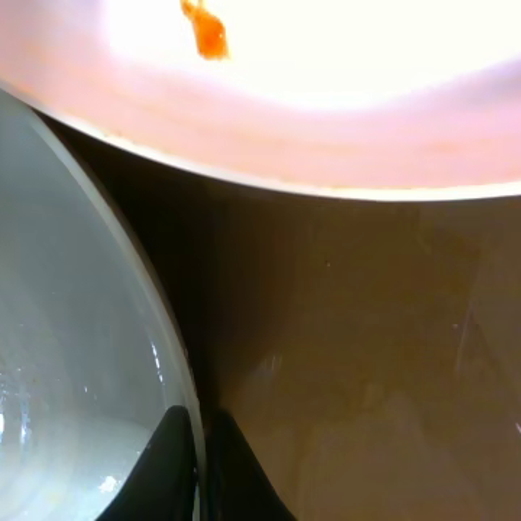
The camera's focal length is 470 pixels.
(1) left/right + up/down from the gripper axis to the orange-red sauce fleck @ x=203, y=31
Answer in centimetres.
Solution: Shift 0.1 cm right and 7.3 cm up.
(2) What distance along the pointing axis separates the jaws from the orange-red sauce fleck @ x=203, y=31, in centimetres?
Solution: I'd say 1.7 cm.
